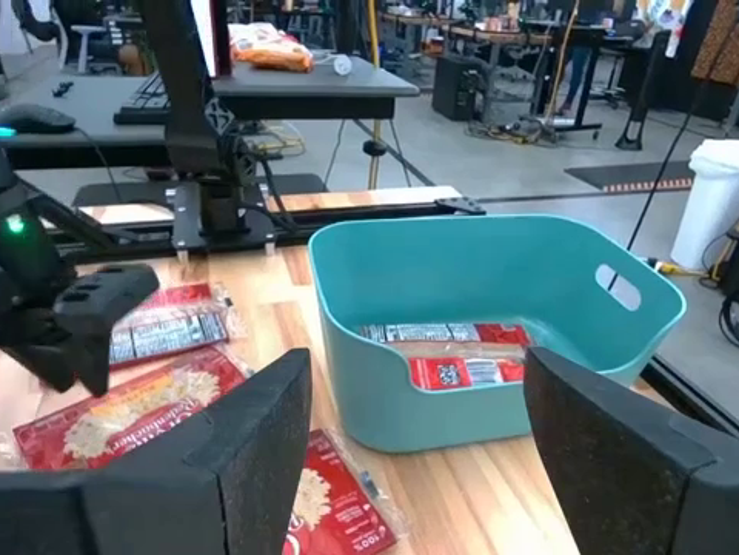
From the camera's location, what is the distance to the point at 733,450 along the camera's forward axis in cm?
6.2

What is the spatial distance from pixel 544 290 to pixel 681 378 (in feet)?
0.482

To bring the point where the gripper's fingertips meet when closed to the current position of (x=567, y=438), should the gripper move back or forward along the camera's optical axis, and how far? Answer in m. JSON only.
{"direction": "back", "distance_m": 0.023}

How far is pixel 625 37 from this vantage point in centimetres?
446.4

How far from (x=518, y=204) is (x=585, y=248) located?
8.500 ft

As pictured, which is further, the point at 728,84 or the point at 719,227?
the point at 728,84

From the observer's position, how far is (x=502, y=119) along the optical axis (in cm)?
446.8

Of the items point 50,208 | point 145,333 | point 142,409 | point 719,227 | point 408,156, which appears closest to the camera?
point 142,409

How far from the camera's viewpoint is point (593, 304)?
1.535 feet

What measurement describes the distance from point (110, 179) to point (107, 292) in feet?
2.226

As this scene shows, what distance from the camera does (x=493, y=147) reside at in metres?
3.924

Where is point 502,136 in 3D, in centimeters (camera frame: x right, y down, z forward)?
(113.6, -120.1, 422.5)

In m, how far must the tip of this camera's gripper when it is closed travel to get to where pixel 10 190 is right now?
0.316

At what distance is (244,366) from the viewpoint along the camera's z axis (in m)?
0.462

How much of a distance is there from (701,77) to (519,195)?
308.1 centimetres

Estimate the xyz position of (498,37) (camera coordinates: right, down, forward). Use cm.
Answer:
(108.5, -202.0, 417.1)

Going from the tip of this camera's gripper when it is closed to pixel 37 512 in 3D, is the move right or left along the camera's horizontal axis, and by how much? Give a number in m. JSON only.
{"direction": "left", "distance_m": 0.035}

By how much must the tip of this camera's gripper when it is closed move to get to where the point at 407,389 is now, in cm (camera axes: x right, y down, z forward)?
(1.3, 5.5, 21.9)

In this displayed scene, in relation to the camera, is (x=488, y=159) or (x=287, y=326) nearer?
(x=287, y=326)

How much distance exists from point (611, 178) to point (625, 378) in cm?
355.3

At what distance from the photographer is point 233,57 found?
3.418ft

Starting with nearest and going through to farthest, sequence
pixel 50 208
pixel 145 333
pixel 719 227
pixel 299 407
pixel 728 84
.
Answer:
1. pixel 299 407
2. pixel 145 333
3. pixel 50 208
4. pixel 719 227
5. pixel 728 84

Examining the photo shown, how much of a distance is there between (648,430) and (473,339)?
16.95 inches

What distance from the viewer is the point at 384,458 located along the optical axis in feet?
1.240

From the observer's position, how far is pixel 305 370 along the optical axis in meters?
0.095

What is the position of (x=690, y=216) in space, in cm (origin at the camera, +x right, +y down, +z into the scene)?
(154.5, -29.3, 235.6)
